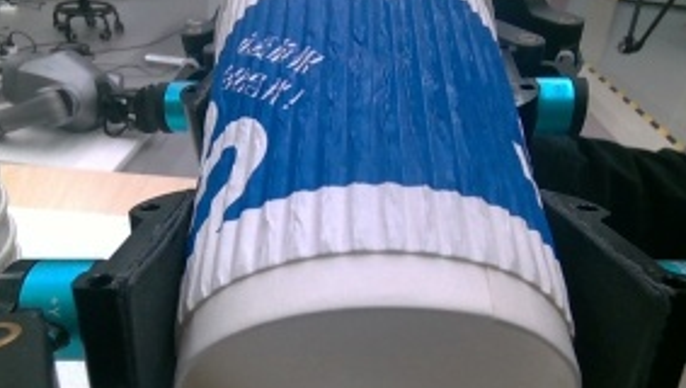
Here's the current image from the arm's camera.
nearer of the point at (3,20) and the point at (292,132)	the point at (292,132)
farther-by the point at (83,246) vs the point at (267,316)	16.3 inches
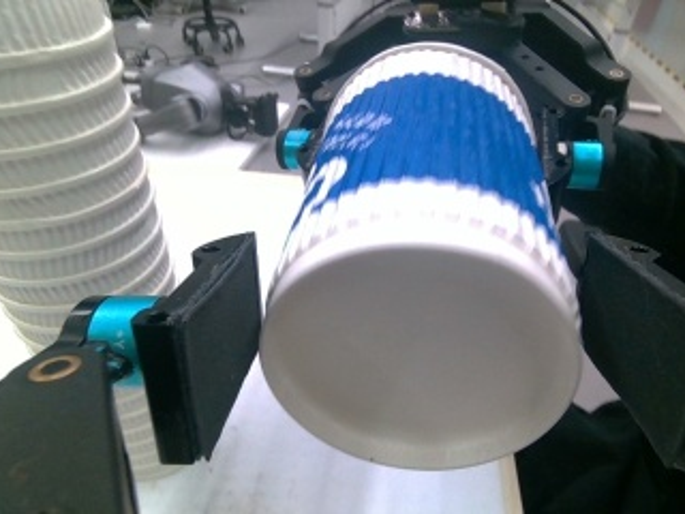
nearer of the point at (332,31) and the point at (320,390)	the point at (320,390)
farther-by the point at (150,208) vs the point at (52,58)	2.5 inches
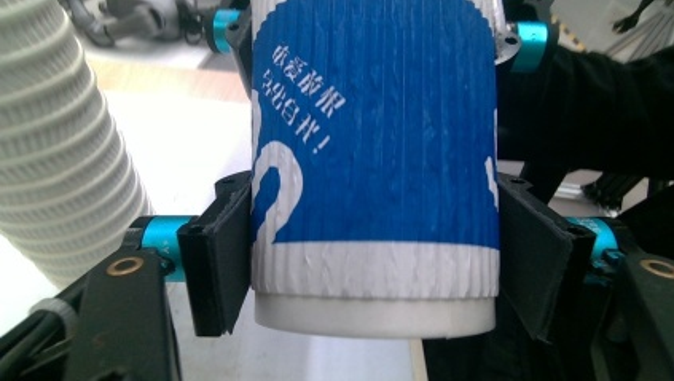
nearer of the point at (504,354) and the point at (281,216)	the point at (281,216)
